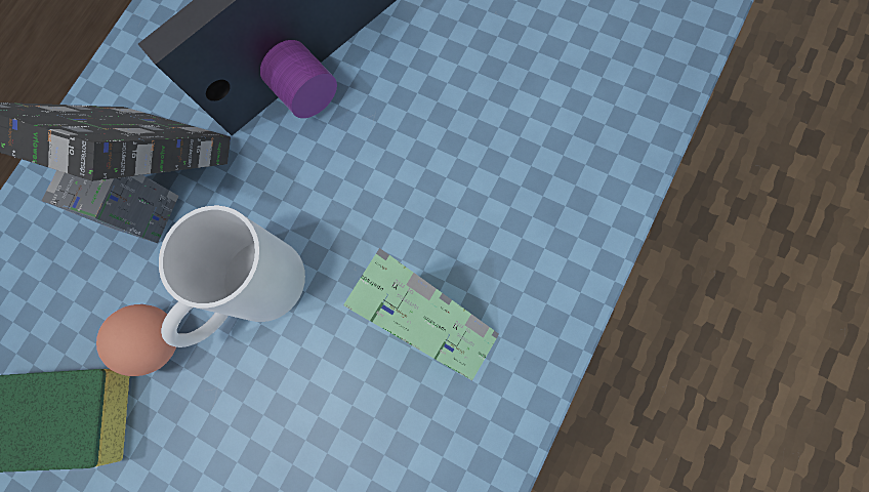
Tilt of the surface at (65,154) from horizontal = 27 deg
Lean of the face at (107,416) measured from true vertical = 2 deg
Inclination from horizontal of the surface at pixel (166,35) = 0 deg
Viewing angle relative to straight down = 15 deg
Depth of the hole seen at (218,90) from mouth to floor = 1.4 centimetres
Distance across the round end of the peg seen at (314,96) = 4.7 centimetres
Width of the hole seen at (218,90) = 2.2 centimetres
